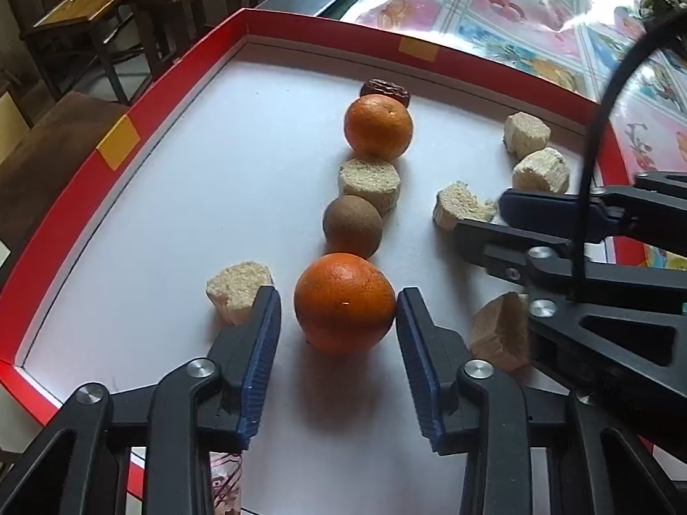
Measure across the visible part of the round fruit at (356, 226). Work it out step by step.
Physical size ≈ 2.4 cm
Endpoints: (322, 220), (382, 231)
Apparent size = √((382 - 322)² + (231 - 220)²) = 61 px
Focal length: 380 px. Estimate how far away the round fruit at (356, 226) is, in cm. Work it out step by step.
Distance from the camera = focal length × physical size / apparent size = 380 × 2.4 / 61 = 15.0 cm
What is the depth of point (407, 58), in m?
0.232
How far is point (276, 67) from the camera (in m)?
0.234
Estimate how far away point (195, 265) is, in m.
0.153
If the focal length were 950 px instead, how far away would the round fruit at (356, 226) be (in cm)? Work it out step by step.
Distance from the camera = focal length × physical size / apparent size = 950 × 2.4 / 61 = 37.4 cm
